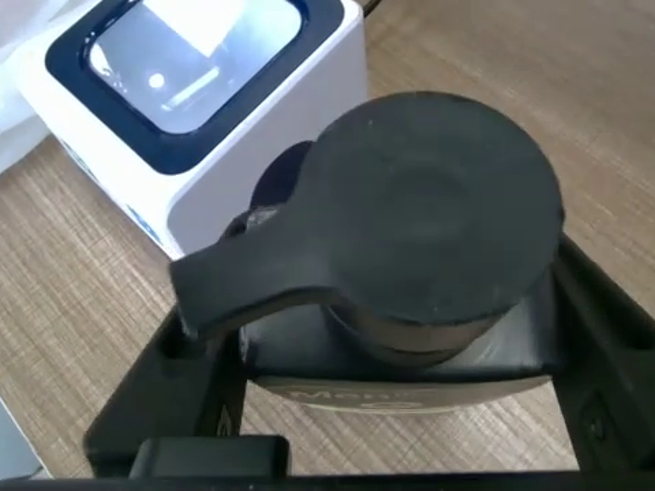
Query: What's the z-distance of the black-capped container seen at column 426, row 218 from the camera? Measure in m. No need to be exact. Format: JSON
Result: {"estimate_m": 0.06}
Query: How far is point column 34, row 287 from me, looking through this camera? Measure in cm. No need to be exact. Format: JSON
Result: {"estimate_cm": 20}
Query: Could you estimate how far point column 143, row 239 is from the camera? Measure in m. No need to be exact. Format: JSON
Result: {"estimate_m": 0.20}
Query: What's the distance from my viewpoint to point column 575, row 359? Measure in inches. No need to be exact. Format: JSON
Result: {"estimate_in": 3}
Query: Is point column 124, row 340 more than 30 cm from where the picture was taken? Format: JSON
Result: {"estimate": false}
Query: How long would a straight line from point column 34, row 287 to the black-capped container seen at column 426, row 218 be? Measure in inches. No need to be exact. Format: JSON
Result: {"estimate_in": 8}
